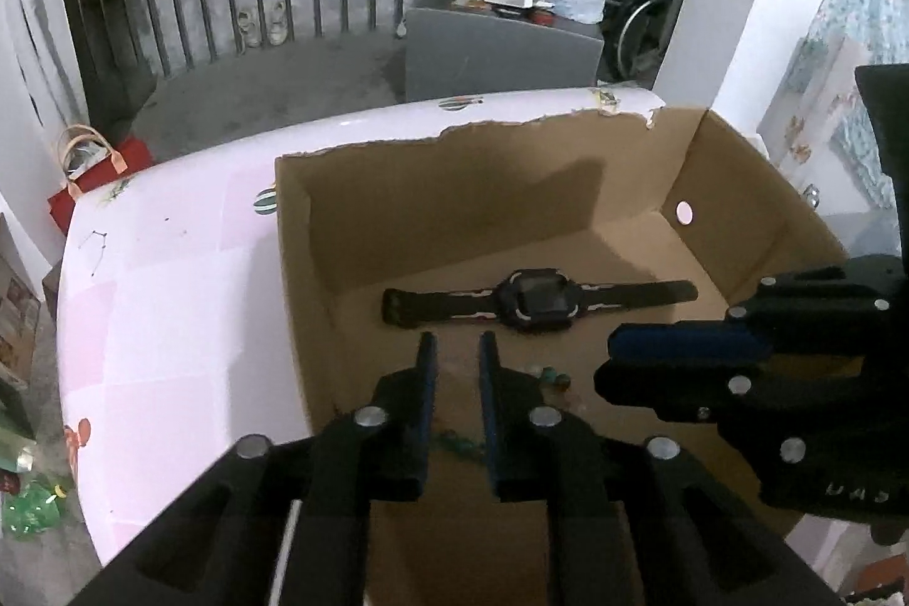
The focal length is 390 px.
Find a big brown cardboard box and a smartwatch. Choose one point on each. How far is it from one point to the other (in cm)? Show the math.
Big brown cardboard box: pixel (582, 194), depth ≈ 26.6 cm
Smartwatch: pixel (534, 299), depth ≈ 23.7 cm
Difference in the image plane ≈ 8.3 cm
Depth difference = 26.6 - 23.7 = 2.9 cm
Distance = √(difference in the image plane² + depth difference²) = √(8.3² + 2.9²) = 8.8 cm
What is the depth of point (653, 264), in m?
0.28
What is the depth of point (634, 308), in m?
0.25
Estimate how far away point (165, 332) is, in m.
0.21
